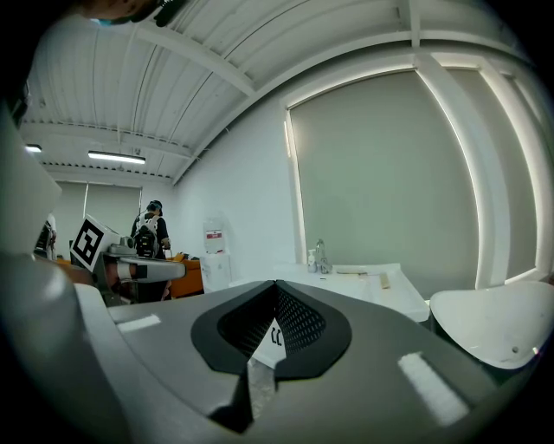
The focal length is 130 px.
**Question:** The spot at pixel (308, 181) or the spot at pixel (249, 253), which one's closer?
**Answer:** the spot at pixel (308, 181)

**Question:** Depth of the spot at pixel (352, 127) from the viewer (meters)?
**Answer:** 0.93 m

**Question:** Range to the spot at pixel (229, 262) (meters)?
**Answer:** 1.60 m

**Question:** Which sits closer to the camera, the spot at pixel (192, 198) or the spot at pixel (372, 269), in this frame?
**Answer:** the spot at pixel (372, 269)

